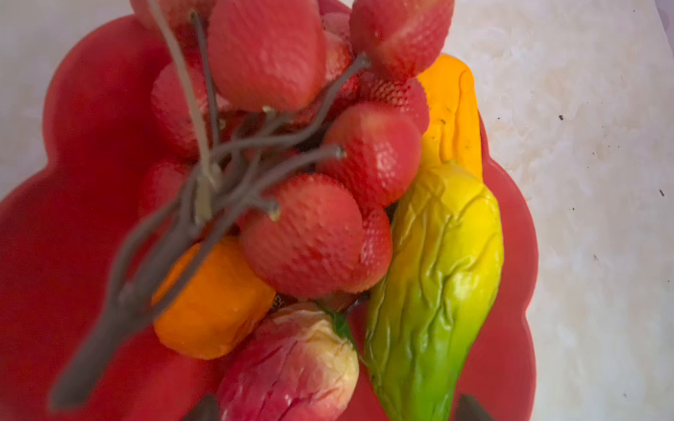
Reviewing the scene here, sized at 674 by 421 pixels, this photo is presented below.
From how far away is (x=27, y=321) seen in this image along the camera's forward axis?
108 millimetres

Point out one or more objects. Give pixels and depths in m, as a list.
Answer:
- bowl (29, 288): 0.111 m
- strawberry (288, 379): 0.131 m
- fruits (304, 237): 0.096 m

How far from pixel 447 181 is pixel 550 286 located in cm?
20.2

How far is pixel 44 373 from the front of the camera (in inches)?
4.19

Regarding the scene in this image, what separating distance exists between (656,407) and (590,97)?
11.24 inches

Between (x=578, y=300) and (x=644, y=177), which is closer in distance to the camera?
(x=578, y=300)

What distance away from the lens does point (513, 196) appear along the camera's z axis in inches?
7.87

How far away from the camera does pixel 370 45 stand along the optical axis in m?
0.111

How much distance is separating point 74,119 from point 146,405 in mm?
108

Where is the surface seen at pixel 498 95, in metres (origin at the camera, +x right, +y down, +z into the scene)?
(0.142, -0.094, 0.295)

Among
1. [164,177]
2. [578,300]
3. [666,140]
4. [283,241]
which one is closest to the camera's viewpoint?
[283,241]

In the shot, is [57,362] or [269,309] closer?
[57,362]

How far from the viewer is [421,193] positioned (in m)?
0.134

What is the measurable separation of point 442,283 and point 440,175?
4.1 cm

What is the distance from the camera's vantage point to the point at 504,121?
291 millimetres

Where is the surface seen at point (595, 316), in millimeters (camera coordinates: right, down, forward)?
(225, 87, 285)

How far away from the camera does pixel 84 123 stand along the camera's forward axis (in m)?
0.125

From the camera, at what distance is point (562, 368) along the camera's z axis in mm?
256
